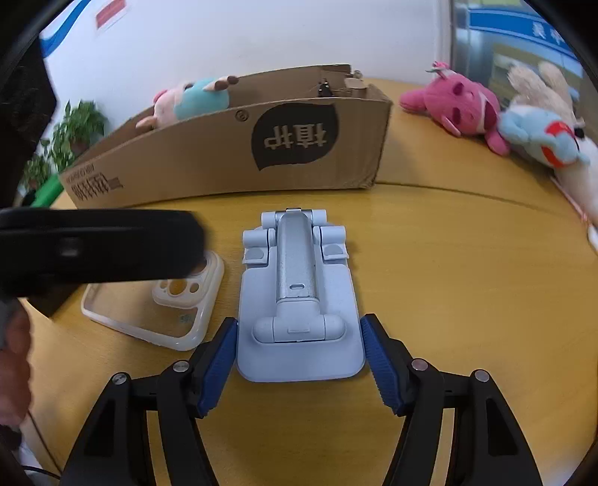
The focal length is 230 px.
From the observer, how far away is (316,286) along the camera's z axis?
115 millimetres

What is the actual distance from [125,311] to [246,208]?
0.14 meters

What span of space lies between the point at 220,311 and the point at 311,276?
6.6 centimetres

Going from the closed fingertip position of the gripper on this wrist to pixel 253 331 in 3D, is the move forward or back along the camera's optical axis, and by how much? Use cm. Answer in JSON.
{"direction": "back", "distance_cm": 2.5}

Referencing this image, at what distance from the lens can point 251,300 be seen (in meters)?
0.12

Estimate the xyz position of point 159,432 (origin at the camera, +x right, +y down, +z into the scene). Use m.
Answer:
(-0.086, 0.106, 0.091)

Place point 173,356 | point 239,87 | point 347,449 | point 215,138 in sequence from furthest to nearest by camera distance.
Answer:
point 239,87 → point 215,138 → point 173,356 → point 347,449

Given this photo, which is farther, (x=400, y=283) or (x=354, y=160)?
(x=354, y=160)

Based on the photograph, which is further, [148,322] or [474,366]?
[148,322]

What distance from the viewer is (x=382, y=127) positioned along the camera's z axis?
14.2 cm

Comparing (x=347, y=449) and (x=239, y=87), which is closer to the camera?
(x=347, y=449)

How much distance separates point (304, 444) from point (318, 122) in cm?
19.9

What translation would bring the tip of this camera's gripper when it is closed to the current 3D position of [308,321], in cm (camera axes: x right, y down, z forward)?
(0.3, -0.8, -2.7)

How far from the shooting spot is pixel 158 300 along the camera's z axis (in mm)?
135

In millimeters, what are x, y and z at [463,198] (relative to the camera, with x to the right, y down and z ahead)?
(167, -62, 185)

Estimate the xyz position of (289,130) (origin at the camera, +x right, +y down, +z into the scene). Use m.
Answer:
(-0.007, -0.095, 0.151)

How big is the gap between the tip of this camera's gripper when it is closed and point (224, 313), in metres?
0.05

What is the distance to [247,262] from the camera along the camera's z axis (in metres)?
0.14

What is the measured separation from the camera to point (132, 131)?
321 millimetres

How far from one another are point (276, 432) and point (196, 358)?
0.06 m

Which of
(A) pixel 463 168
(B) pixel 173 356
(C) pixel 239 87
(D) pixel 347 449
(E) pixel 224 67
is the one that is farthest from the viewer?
(E) pixel 224 67

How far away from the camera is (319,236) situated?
0.14 meters

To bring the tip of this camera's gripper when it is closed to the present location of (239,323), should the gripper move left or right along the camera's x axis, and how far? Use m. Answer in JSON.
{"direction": "left", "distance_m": 0.032}

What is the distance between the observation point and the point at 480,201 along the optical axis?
0.594ft

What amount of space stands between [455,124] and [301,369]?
0.41 m

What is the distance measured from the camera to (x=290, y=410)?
0.330 feet

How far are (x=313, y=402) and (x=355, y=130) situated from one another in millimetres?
177
